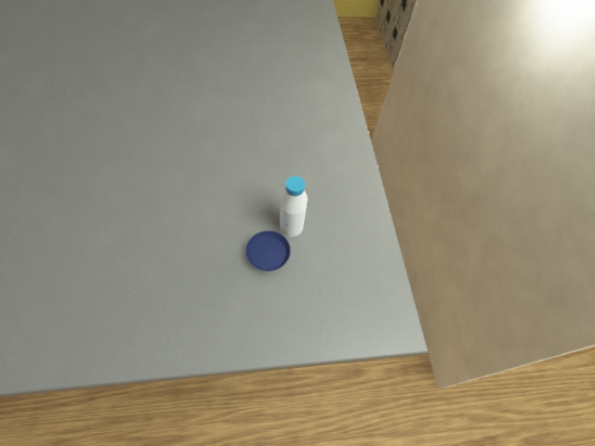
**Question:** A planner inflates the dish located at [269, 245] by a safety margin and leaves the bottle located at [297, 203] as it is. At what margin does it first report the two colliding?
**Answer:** 0.9 centimeters

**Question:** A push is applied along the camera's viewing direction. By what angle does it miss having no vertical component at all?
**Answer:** 59°

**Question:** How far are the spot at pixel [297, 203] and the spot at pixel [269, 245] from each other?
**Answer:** 11.6 centimeters

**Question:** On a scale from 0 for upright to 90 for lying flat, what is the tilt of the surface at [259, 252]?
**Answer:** 90°

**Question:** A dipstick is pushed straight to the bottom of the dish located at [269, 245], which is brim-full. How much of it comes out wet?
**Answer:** 1.1 centimeters

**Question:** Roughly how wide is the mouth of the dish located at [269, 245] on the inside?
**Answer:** 7.6 centimeters

